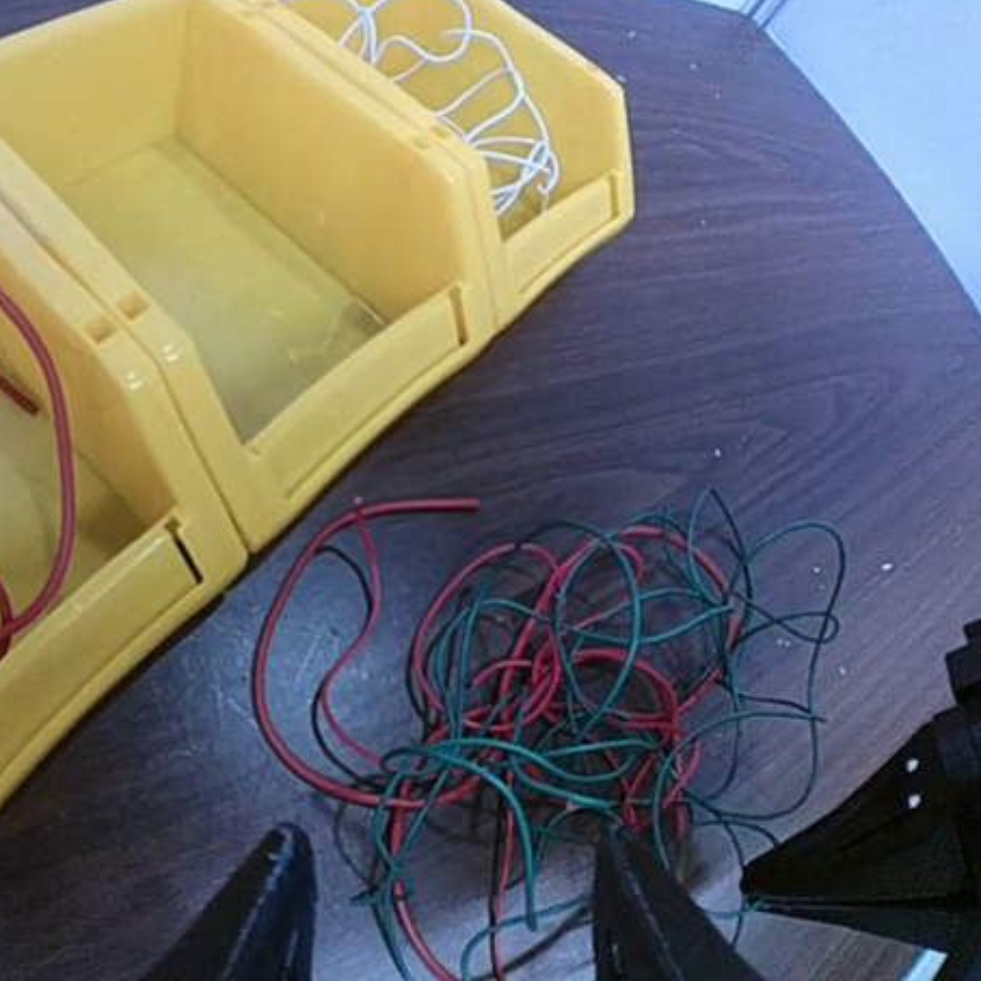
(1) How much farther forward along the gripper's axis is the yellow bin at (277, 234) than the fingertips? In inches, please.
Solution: 8.9
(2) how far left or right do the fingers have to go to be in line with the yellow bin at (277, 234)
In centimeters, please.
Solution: left 7.0
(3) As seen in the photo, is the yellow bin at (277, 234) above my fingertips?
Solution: yes
